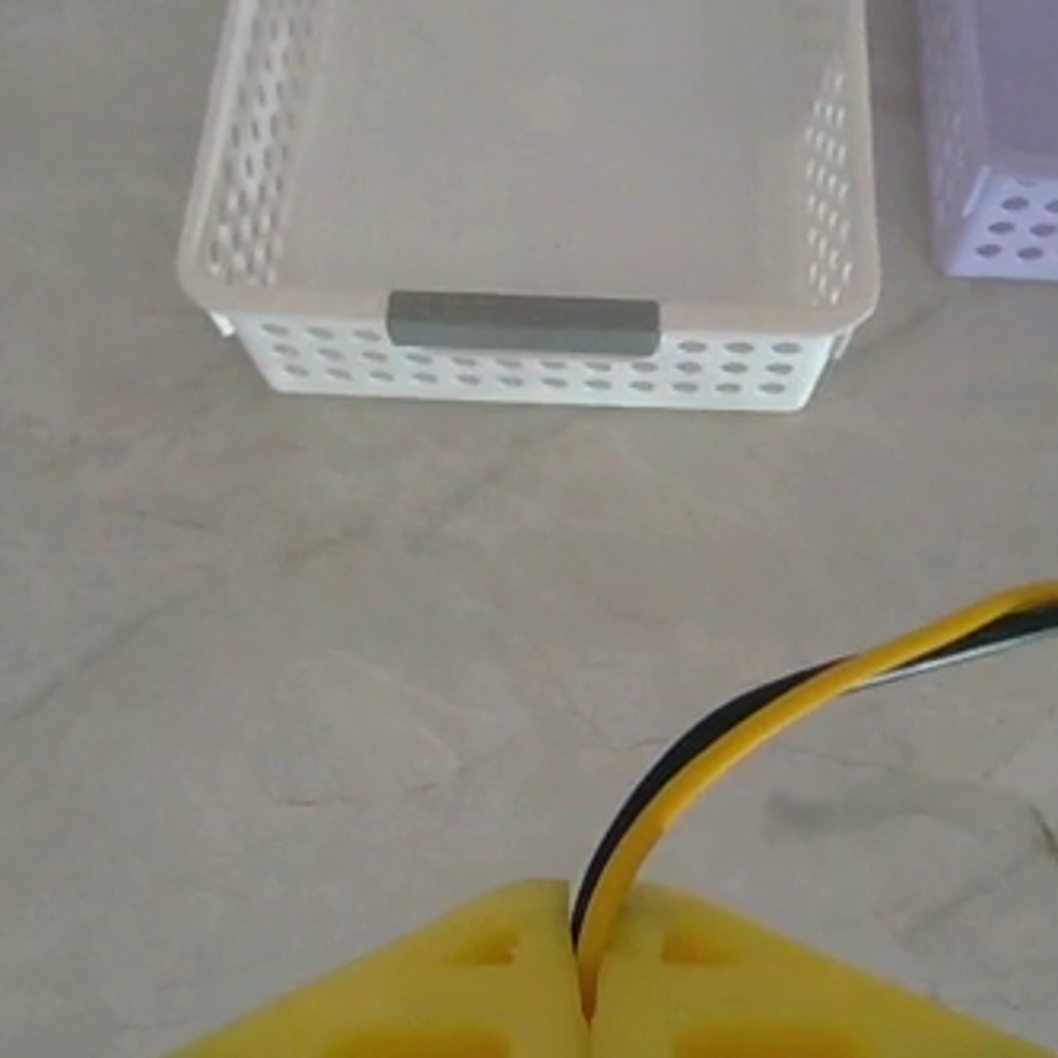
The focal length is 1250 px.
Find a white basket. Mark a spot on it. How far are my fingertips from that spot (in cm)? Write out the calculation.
Where the fingertips would meet: pixel (590, 956), depth: about 9.3 cm
White basket: pixel (538, 147), depth: about 48.4 cm
Forward = object depth - fingertip depth = 48.4 - 9.3 = 39.1 cm
Right of the fingertips: about -1.7 cm
Down from the fingertips: about -16.5 cm
Distance = sqrt(forward^2 + right^2 + down^2) = sqrt(39.1^2 + (-1.7)^2 + (-16.5)^2) = 42.5 cm
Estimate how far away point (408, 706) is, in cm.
40.2
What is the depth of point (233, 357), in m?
0.451
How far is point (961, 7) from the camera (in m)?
0.412
